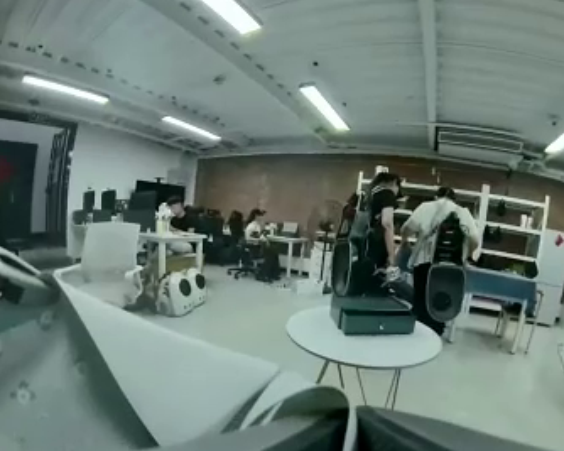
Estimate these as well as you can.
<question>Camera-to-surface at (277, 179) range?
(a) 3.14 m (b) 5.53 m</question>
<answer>b</answer>
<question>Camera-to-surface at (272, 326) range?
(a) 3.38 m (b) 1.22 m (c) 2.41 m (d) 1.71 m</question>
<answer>c</answer>
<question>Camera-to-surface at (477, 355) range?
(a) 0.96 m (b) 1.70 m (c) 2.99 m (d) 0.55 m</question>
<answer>b</answer>
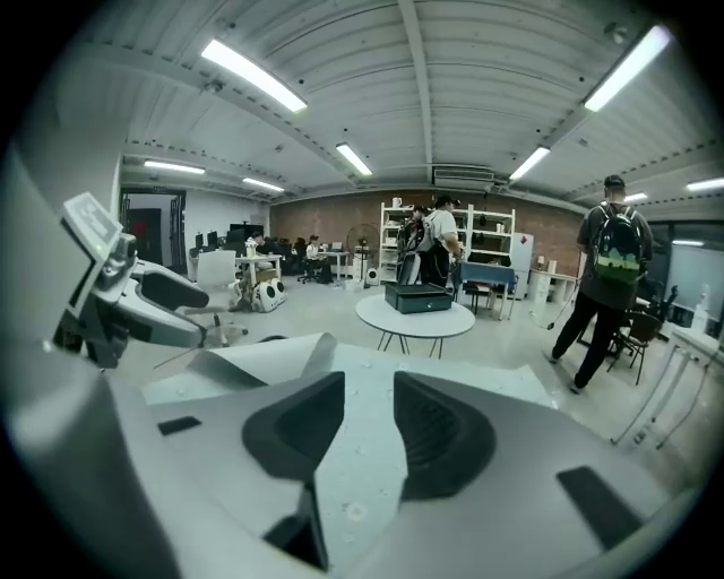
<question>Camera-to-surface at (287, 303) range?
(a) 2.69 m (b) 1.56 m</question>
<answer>a</answer>
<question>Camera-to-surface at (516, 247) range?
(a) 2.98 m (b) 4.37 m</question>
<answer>a</answer>
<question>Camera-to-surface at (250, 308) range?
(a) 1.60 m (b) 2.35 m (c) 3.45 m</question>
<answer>b</answer>
